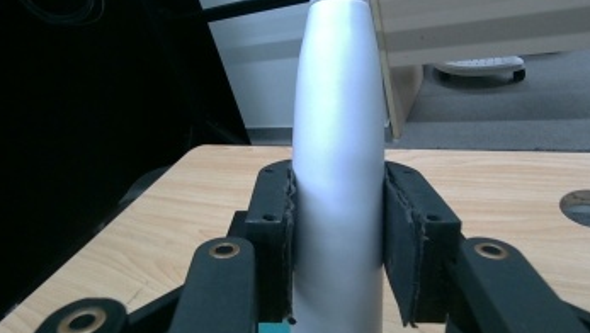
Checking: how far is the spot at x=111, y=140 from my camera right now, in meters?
1.264 m
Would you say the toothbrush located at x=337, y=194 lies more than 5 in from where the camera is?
no
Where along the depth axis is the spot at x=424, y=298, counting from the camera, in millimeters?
76 mm
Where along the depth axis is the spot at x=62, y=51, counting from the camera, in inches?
43.8 in
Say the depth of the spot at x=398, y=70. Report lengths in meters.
1.520 m
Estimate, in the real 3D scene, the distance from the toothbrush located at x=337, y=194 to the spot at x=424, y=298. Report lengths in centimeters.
3.0 cm
